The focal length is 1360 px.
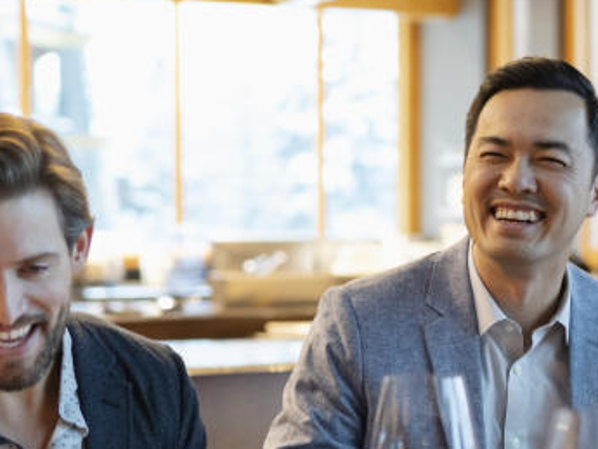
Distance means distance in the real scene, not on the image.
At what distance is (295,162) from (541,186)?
8.89m

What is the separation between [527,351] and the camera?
2.33 metres

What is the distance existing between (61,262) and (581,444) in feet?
3.29

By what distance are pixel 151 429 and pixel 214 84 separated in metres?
8.81

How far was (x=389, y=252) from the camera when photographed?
902cm

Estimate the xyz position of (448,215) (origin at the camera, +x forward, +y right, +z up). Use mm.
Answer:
(10244, 1114, 59)

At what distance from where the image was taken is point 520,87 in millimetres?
2361

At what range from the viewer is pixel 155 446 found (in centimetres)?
210

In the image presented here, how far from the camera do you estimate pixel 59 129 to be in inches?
399

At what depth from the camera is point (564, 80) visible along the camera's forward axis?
2.37 metres

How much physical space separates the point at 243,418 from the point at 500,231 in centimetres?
180

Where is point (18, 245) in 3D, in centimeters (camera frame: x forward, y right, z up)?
(193, -40, -3)

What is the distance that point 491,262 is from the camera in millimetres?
2349

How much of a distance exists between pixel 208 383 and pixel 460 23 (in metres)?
7.25

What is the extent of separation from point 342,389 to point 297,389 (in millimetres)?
86

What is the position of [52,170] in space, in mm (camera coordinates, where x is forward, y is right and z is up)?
(2022, -365, 79)

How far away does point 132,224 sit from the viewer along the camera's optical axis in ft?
34.7

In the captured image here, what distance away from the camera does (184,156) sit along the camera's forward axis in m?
10.8
